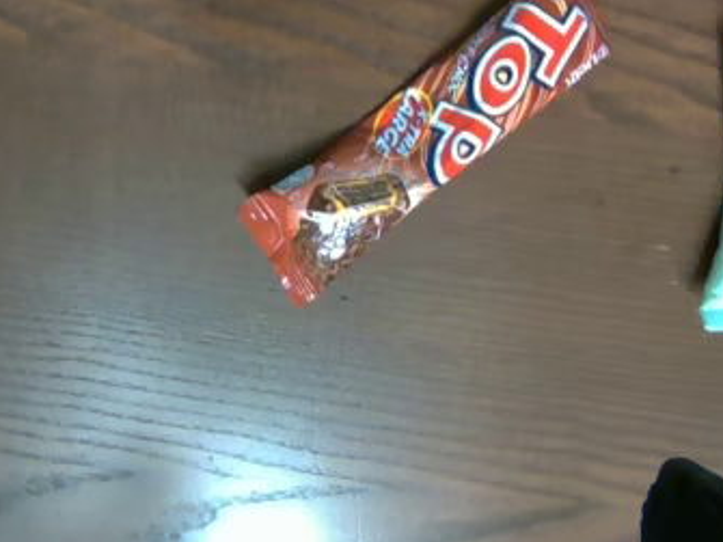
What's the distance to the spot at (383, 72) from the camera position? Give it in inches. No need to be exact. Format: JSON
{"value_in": 12}
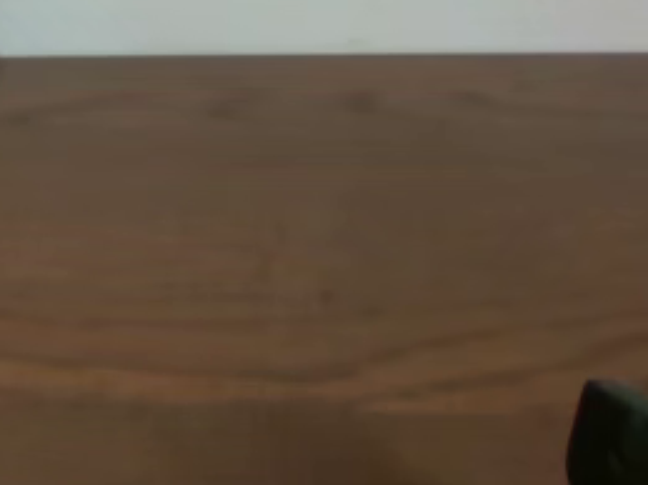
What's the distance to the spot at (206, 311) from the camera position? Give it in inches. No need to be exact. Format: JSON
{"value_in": 15}
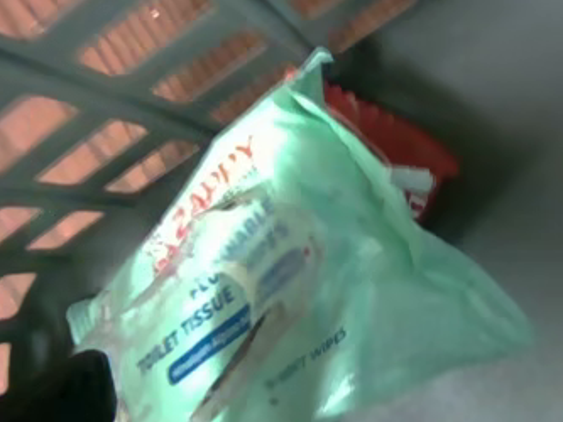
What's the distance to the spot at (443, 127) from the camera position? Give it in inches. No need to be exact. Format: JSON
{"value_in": 6}
